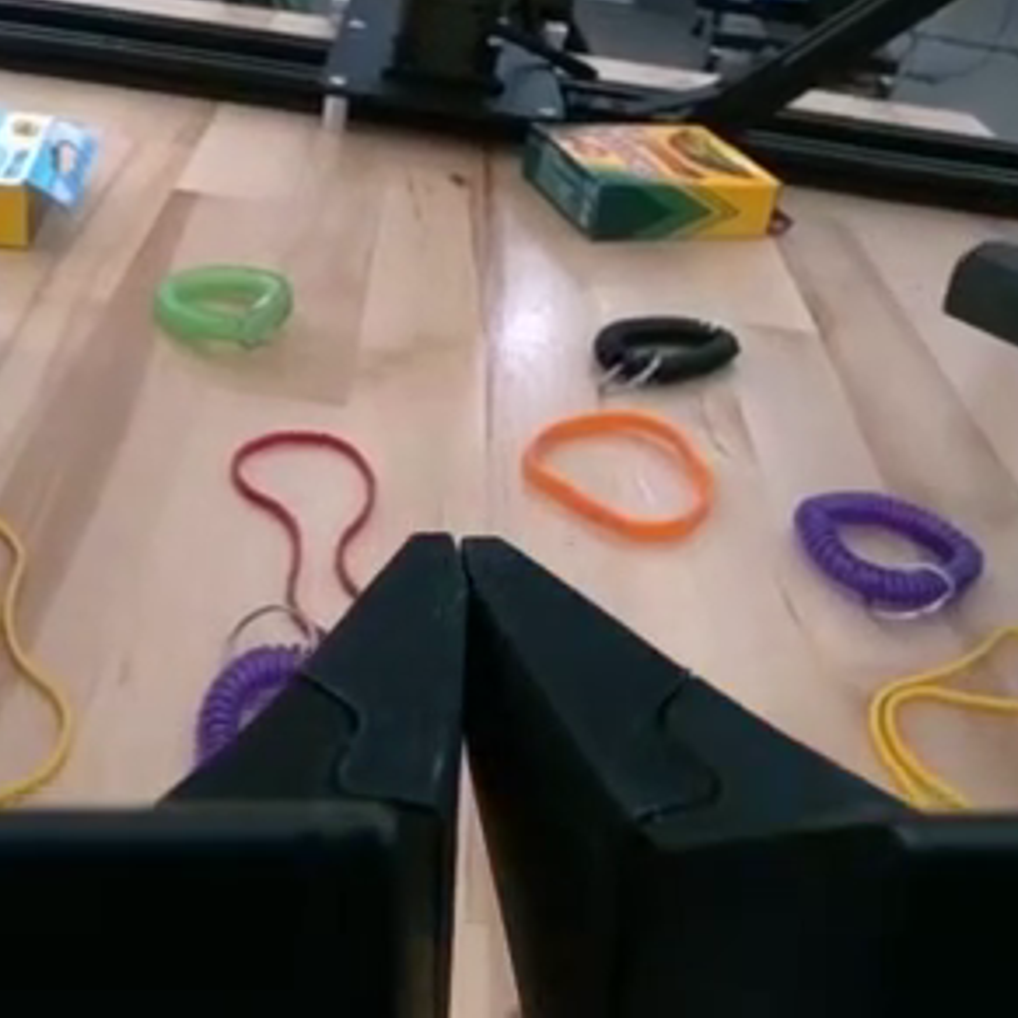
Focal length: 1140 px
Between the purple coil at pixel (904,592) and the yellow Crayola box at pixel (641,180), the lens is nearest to the purple coil.
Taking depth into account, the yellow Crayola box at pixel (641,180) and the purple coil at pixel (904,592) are 23.9 centimeters apart.
